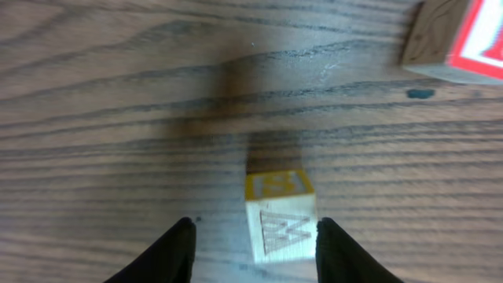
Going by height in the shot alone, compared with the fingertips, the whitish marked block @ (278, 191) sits higher.
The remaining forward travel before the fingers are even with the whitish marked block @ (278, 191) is 1 cm.
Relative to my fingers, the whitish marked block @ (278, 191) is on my right.
